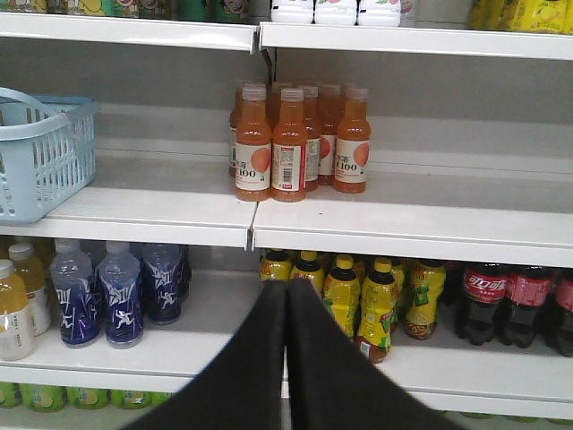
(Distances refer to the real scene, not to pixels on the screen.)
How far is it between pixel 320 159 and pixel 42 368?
0.642 metres

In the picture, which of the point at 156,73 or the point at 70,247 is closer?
the point at 70,247

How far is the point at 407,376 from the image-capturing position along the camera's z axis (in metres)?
0.824

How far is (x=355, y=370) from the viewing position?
7.5cm

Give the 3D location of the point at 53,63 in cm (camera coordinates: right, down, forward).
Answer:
(-49.5, -29.7, 96.1)

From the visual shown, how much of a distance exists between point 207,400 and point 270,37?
0.575m

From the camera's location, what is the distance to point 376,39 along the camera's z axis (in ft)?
1.903

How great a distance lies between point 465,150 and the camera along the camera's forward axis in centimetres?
98.6

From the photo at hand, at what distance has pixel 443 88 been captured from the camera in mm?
944

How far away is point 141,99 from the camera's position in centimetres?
98.2

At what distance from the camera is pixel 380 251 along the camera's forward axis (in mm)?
695

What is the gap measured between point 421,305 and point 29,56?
0.973m

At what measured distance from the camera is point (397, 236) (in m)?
0.693

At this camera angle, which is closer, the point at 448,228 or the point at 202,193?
the point at 448,228

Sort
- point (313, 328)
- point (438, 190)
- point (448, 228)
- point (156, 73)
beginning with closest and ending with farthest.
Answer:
point (313, 328)
point (448, 228)
point (438, 190)
point (156, 73)

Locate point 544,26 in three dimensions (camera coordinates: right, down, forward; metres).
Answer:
(0.383, -0.258, 0.655)

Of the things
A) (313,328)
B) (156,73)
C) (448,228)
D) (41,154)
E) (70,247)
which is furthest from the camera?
(156,73)

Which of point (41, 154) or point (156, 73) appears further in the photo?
point (156, 73)

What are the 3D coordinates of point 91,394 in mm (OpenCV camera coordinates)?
(-436, 438, 1016)

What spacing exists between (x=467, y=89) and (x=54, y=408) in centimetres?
115.8

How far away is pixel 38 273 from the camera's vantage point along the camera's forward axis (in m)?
0.850

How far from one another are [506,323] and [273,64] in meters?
0.716

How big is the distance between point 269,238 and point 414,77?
0.499 meters
